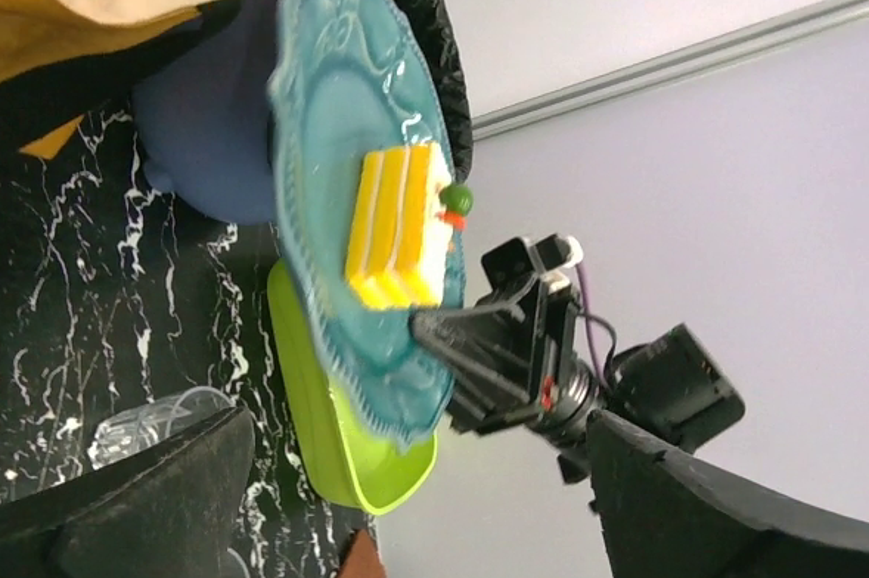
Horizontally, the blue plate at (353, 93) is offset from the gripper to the left.
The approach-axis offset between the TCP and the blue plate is one hundred sixty-nine millimetres.
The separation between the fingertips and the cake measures one hundred seventeen millimetres.
